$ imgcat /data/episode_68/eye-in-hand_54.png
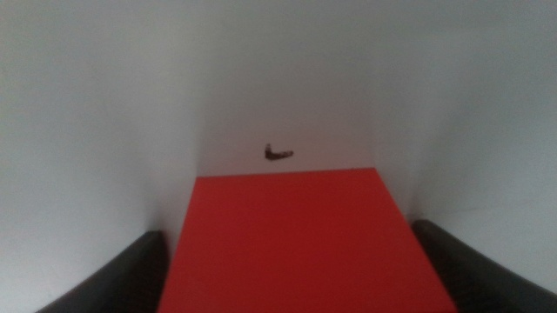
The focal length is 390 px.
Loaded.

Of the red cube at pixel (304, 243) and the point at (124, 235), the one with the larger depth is the point at (124, 235).
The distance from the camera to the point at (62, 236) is 101 mm.
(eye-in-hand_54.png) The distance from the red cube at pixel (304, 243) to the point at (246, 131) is 29 mm.
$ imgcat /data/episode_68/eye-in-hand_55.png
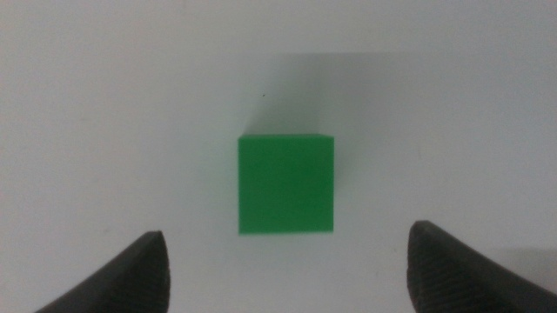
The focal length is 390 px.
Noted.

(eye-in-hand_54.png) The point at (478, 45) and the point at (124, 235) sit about 97 mm from each other.
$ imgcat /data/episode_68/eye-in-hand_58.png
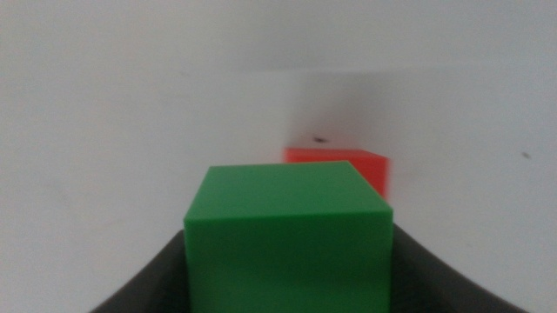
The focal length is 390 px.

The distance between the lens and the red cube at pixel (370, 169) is 224 mm.
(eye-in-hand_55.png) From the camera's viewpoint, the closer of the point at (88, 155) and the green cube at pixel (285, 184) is the green cube at pixel (285, 184).
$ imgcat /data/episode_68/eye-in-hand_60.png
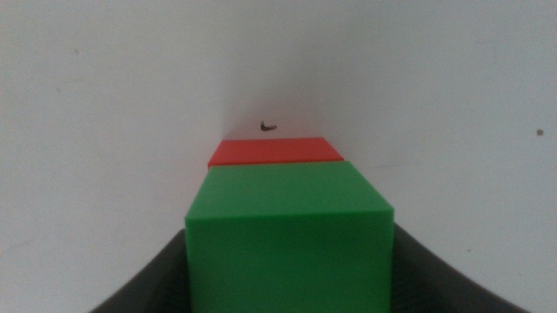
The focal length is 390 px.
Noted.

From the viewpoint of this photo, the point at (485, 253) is 195 mm away.
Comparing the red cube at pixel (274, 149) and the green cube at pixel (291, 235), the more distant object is the red cube.
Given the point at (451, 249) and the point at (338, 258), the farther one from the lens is the point at (451, 249).
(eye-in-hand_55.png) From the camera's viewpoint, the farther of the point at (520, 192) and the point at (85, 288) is the point at (520, 192).
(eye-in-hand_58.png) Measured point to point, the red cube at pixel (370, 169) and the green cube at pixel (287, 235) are 138 mm apart.
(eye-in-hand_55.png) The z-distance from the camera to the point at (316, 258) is 244 mm.
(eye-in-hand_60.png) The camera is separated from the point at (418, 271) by 86 mm.
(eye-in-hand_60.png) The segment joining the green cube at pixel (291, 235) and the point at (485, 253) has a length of 146 mm.
